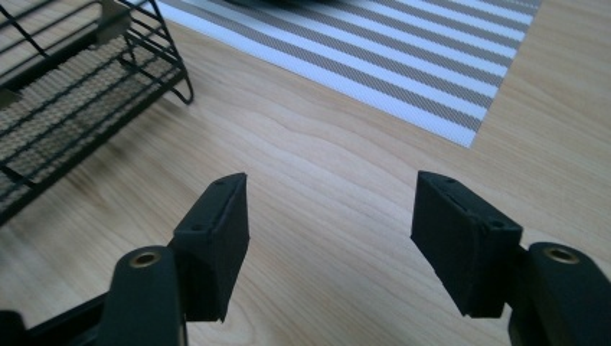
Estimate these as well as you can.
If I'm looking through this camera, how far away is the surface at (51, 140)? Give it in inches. Its depth is about 8.1 in.
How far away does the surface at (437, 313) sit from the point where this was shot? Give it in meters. Maybe 0.150 m.
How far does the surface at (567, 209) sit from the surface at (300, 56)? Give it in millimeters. My estimate is 196 mm.
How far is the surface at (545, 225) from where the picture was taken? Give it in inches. I'd say 6.6 in.
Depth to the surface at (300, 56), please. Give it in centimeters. It's 23.8 cm away.
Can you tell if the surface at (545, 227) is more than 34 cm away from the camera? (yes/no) No
